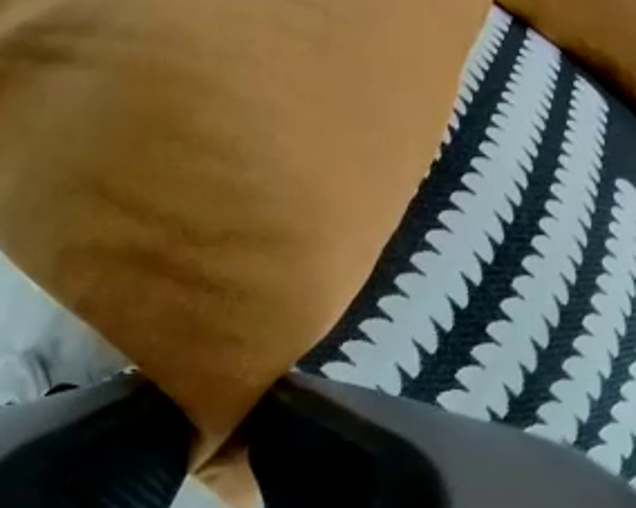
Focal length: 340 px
Question: Pixel <500, 168> and pixel <359, 314>: distance in centimeters?
Answer: 14.6 centimeters.

Question: Pixel <509, 368> and pixel <457, 312>: distance in centimeters?
Answer: 4.9 centimeters.

Question: Pixel <453, 117> and pixel <460, 325>: distance in centimeters?
Answer: 14.4 centimeters.

Question: Does pixel <457, 312> fall at a range of less than 40 centimeters from the camera?
Answer: Yes.

Question: So how far away from us is pixel <453, 153> in this picture in centimeters?
Answer: 22.9 centimeters.

Question: Can you tell if pixel <359, 314> is more than 8.4 centimeters away from the camera?
Answer: Yes.

Question: distance camera pixel <460, 325>
Answer in centimeters.
Answer: 20.3 centimeters.

